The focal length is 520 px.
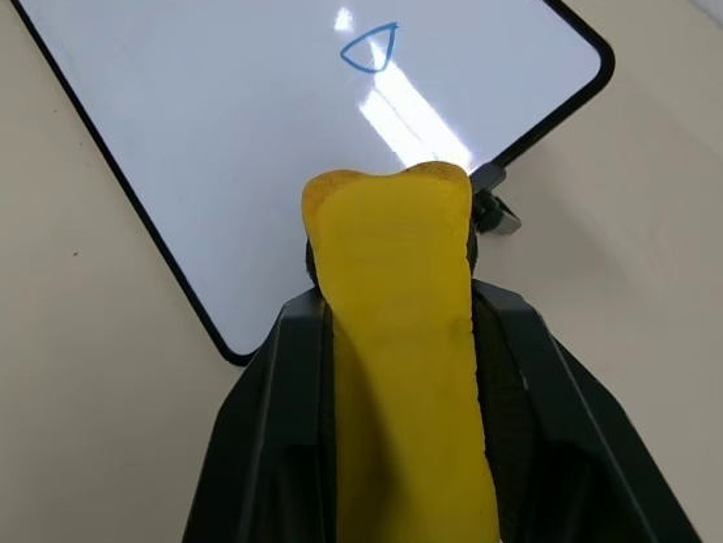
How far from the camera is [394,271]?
86mm

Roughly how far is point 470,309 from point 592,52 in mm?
144

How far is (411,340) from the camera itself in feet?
0.267

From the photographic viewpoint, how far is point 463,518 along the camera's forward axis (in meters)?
0.076

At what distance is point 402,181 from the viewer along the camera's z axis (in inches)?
3.67

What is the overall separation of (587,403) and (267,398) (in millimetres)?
41

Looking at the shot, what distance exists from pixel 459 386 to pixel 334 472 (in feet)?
0.077

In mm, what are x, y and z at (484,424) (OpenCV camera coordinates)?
(19, 23, 80)

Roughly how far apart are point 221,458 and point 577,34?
7.50 inches

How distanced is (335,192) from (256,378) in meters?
0.037

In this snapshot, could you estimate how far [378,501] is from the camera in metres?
0.079

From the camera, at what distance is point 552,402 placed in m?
0.066

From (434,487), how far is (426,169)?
5.5 centimetres

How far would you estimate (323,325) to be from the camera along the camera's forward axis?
0.081 metres

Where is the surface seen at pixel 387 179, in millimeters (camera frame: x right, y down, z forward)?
(5, -17, 94)

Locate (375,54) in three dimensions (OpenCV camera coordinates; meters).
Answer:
(0.006, -0.093, 0.218)

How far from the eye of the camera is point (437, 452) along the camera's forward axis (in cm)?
7.7

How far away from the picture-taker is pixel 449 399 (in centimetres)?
7.9
